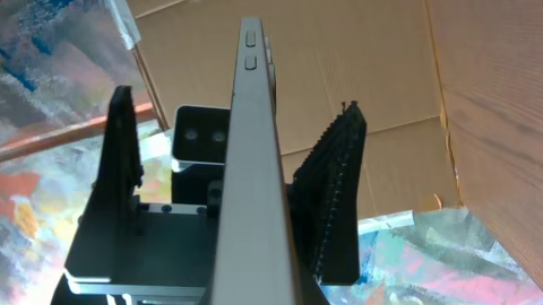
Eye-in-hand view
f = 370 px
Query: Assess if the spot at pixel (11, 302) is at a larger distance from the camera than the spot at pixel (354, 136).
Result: Yep
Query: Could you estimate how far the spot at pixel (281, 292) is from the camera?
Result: 6.5 cm
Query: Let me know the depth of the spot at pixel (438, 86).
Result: 76.2 cm
